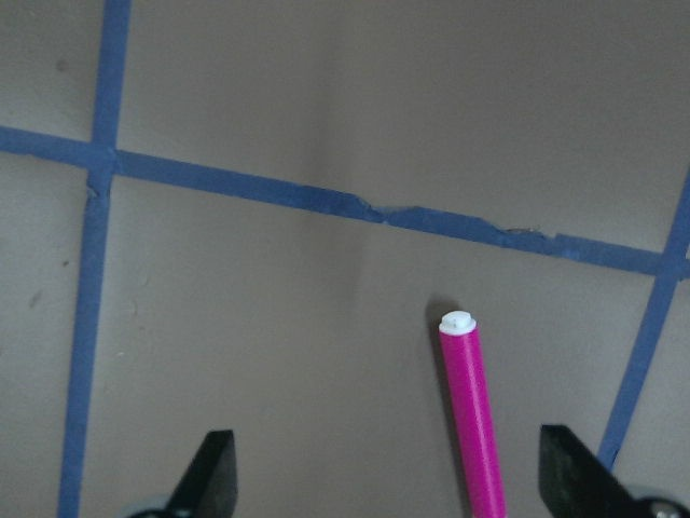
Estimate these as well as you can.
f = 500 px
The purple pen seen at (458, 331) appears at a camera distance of 202 millimeters.
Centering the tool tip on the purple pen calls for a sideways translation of 33 millimeters right.
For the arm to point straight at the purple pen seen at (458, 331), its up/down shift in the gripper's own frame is 24 millimeters up.
